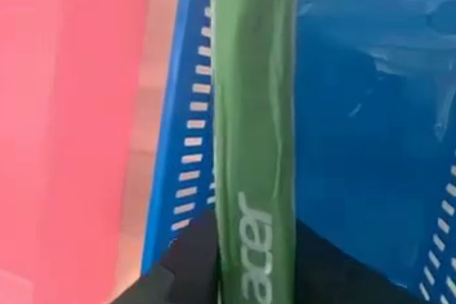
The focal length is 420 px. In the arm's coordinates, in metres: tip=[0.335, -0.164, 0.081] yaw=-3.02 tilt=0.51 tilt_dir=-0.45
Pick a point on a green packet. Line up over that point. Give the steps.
Green packet: at (251, 188)
Spot straight below the gripper: (328, 189)
Error right in the picture: about 0.010 m (measured parallel to the ground, though from here the point appears left of the landing spot)
Error up in the picture: about 0.018 m
Picture right, in the arm's axes = (cos(yaw), sin(yaw)) = (cos(-3.02), sin(-3.02)) = (-0.993, -0.121)
Picture up, in the arm's axes = (-sin(yaw), cos(yaw)) = (0.121, -0.993)
Move = error right * picture right + error up * picture up = 0.010 * (-0.993, -0.121) + 0.018 * (0.121, -0.993) = (-0.008, -0.019) m
New position = tip + move = (0.335, -0.164) + (-0.008, -0.019) = (0.327, -0.183) m
Length of the move = sqrt((-0.008)^2 + (-0.019)^2) = 0.021 m
Lined up before the move (within 0.02 m)? 0.021 >= 0.02, so no
